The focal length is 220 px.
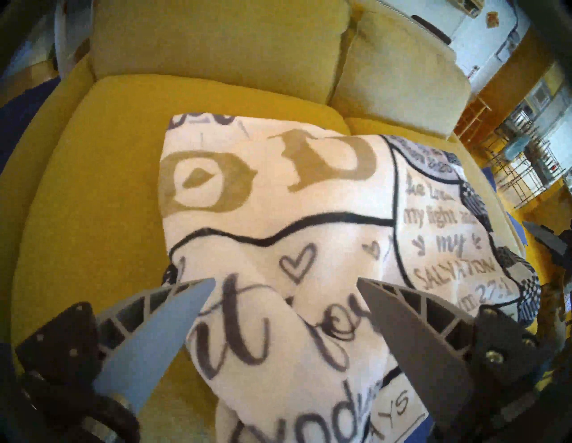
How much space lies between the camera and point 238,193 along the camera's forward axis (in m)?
0.235

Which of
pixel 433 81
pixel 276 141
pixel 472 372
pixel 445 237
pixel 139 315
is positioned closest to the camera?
pixel 472 372

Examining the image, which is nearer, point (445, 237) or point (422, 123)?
point (445, 237)

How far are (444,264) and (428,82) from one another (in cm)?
65.2

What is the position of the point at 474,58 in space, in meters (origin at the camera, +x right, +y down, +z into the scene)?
(2.443, -2.115, 2.059)

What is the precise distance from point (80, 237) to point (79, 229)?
0.41 inches

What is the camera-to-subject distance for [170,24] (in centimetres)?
37.7

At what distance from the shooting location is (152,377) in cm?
6.9

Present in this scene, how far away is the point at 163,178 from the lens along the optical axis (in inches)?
9.32

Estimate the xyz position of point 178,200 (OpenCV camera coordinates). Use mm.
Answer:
(-113, -23, 221)

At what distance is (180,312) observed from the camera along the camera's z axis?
3.44 inches

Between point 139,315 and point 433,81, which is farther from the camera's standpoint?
point 433,81

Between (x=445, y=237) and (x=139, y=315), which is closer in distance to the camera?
(x=139, y=315)

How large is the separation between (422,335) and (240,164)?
0.243 m

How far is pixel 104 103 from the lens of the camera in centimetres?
32.0

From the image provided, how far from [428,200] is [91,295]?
486 mm

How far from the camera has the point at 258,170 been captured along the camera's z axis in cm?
25.2

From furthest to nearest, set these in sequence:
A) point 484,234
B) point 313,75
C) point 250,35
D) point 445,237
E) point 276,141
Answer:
point 313,75
point 250,35
point 484,234
point 445,237
point 276,141

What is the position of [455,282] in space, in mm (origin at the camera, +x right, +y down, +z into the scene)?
(258, 91, 298)

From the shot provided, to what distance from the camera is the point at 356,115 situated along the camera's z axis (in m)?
0.662

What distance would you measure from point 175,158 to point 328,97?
53.9cm

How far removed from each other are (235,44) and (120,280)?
1.729ft

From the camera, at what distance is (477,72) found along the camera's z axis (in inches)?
88.77
